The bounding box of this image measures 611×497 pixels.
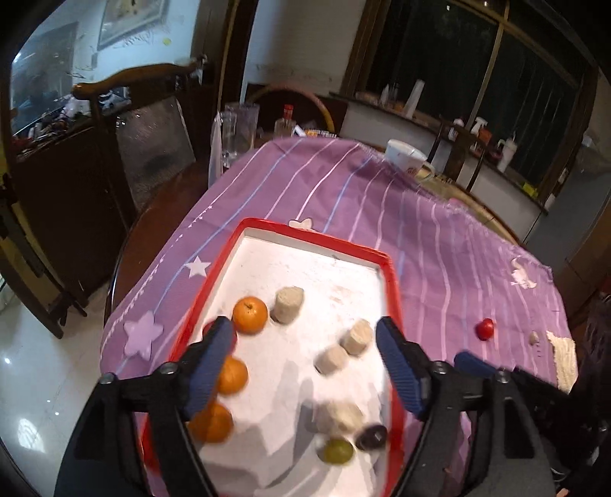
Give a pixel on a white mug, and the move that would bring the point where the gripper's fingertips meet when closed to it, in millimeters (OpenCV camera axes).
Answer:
[405, 157], offset (231, -262, 338)

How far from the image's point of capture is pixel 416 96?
117.8 centimetres

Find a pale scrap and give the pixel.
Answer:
[563, 359]

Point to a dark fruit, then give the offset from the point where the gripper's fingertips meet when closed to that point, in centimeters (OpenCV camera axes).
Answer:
[371, 437], offset (5.8, 12.0, 2.1)

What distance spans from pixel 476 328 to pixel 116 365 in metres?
0.486

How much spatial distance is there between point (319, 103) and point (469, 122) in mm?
1085

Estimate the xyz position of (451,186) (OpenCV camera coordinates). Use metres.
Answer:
(0.609, -0.289, 0.802)

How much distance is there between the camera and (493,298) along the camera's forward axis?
33.2cm

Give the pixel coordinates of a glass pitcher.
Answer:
(239, 130)

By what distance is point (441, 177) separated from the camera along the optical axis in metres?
0.810

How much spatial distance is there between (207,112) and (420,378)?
1637 mm

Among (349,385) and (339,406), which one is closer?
(339,406)

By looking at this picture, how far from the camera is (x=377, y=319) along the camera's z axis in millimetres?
264

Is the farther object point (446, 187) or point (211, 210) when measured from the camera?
point (446, 187)

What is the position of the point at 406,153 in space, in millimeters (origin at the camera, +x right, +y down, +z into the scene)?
(232, -235, 465)

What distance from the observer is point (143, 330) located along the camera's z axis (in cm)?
20.5

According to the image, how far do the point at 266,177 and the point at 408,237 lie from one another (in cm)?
27.1

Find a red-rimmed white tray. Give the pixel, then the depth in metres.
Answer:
(392, 275), 0.279 metres

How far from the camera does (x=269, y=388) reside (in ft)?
0.614

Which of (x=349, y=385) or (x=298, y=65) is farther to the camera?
(x=298, y=65)

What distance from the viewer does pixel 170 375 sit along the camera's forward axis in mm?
66

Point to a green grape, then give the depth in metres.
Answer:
[336, 451], 0.138 metres

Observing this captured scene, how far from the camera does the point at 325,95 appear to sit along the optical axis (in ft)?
4.504
